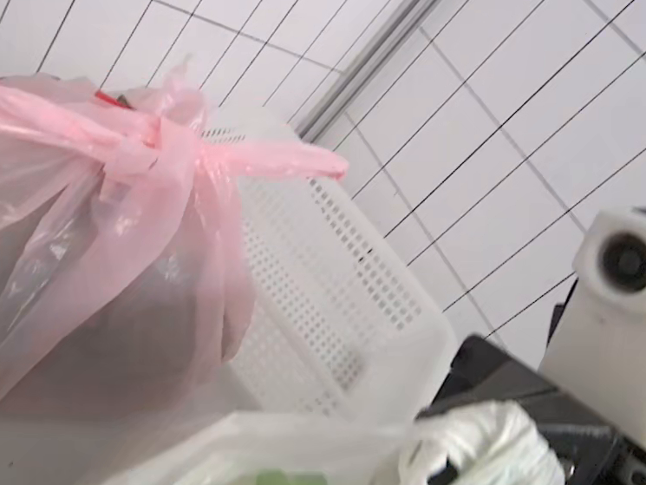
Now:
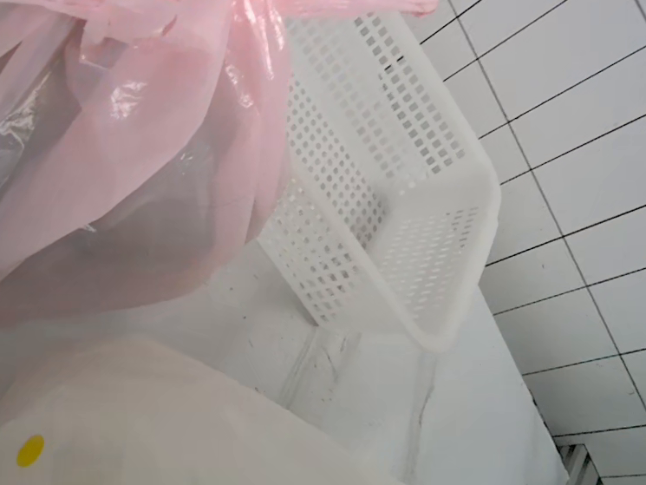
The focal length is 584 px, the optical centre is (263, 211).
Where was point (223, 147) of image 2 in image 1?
[196, 264]
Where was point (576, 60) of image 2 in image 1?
[510, 234]
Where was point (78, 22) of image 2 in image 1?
[100, 168]
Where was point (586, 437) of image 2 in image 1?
out of view
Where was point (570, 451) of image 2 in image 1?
out of view
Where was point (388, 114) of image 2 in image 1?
[354, 282]
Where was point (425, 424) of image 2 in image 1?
out of view
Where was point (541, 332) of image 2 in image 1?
out of view
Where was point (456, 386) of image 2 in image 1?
out of view
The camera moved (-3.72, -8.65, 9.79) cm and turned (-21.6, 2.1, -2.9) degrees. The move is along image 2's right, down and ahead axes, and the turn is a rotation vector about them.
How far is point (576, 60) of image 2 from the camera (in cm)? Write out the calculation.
Match in image 1: (510, 234)
Lens distortion: small, but non-square pixels can throw off triangulation
Estimated depth ≈ 62.3 cm
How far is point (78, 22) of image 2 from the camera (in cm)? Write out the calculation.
Match in image 1: (100, 168)
Lens distortion: small, but non-square pixels can throw off triangulation
Estimated depth ≈ 21.3 cm
